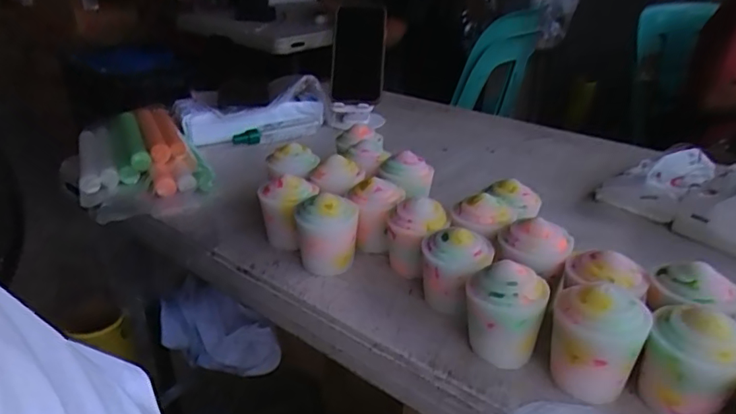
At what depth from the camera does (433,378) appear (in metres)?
0.38

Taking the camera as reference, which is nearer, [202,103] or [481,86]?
[202,103]

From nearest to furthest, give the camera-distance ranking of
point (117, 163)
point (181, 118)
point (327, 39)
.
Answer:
1. point (117, 163)
2. point (181, 118)
3. point (327, 39)

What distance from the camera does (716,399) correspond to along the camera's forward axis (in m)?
0.32

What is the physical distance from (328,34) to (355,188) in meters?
1.23

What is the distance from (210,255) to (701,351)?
16.76 inches

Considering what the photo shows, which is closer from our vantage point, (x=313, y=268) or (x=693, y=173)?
(x=313, y=268)

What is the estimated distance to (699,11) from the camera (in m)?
1.52

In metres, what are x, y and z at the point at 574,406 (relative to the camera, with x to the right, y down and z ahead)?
(0.137, 0.133, 0.350)

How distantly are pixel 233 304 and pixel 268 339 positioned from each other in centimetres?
8.3

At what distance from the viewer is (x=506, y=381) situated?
37.5 cm

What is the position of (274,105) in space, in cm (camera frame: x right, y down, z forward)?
(-14.8, -16.1, 83.3)

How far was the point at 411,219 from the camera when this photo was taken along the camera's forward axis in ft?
1.49

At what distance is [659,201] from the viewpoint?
58.6 centimetres

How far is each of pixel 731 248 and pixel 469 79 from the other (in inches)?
46.62

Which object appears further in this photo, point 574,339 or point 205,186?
point 205,186

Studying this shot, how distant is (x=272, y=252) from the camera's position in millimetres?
527

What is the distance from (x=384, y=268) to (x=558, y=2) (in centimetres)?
177.8

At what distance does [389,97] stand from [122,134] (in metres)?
0.50

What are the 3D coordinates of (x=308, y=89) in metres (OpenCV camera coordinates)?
(-0.094, -0.186, 0.829)

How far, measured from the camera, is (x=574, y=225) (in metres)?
0.62

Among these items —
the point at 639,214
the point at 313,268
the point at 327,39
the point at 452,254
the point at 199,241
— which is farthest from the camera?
the point at 327,39

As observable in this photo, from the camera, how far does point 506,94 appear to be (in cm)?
169.9
